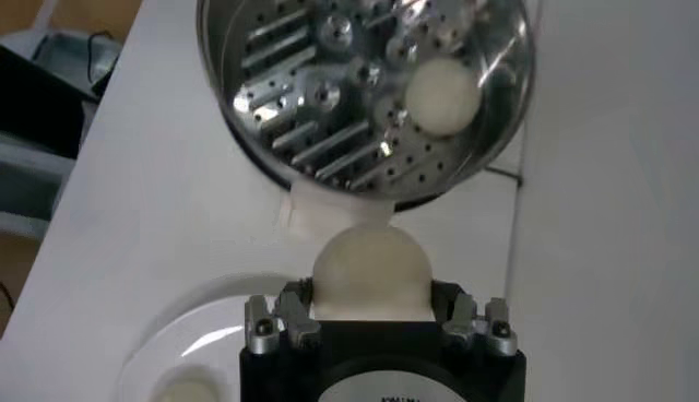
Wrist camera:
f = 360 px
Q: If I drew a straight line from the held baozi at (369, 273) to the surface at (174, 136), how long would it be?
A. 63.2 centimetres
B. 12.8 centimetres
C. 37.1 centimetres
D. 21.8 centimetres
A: C
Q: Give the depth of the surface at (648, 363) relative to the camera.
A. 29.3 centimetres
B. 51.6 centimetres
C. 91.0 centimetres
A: B
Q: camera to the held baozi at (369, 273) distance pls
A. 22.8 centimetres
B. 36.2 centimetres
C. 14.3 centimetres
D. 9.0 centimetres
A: A
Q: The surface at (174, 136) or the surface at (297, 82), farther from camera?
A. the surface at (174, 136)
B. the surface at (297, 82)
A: A
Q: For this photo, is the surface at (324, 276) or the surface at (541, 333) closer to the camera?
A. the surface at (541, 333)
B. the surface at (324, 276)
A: B
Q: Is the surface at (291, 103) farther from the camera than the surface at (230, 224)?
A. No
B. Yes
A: A
